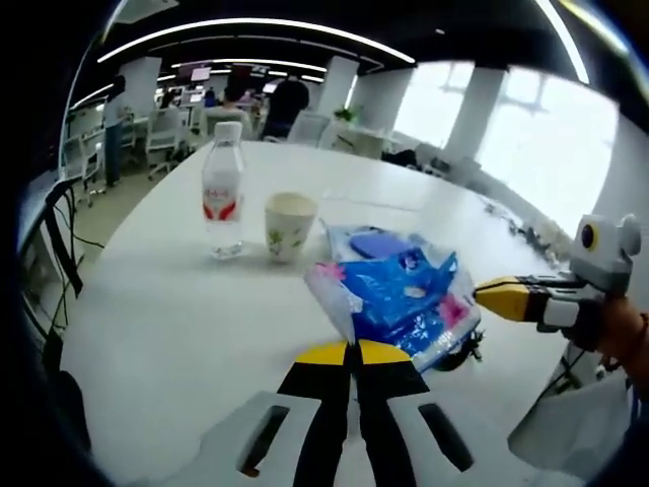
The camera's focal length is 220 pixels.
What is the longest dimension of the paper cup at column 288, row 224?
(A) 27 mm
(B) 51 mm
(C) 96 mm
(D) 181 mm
C

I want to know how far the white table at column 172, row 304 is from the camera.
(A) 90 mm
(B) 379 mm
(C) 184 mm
C

